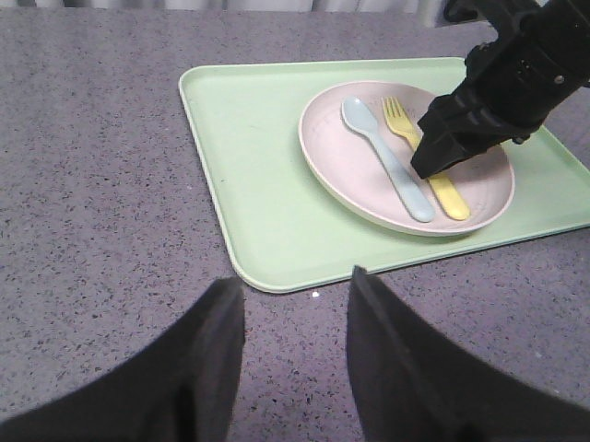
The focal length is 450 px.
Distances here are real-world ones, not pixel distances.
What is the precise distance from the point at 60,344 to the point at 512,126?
33.4cm

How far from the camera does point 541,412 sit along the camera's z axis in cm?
6.1

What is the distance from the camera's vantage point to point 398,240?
0.367 m

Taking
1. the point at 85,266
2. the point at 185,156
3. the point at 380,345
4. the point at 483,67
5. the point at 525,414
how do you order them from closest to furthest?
1. the point at 525,414
2. the point at 380,345
3. the point at 85,266
4. the point at 483,67
5. the point at 185,156

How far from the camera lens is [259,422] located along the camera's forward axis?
0.262 metres

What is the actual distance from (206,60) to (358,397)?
0.450 meters

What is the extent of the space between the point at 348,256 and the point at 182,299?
12.7 centimetres

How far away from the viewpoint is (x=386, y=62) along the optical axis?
53.8cm

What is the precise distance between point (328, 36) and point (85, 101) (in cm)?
31.0

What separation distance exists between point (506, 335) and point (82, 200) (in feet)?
1.076

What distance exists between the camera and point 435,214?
38.5 cm

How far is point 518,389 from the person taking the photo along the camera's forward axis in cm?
6.7

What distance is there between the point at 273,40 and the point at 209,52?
0.279ft

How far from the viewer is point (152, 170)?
1.228 feet

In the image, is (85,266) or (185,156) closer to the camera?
(85,266)

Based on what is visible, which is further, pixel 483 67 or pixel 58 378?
pixel 483 67

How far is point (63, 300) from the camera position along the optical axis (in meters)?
0.288

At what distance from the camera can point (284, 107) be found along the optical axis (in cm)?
45.9

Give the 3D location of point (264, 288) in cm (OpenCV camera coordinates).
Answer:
(-2.1, 6.0, 30.7)

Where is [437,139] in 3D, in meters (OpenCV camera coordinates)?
(0.114, -0.049, 0.364)

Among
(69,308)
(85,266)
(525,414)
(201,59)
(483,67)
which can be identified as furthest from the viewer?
(201,59)

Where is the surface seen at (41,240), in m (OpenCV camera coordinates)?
(-0.175, 0.028, 0.314)

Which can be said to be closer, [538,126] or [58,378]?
[58,378]
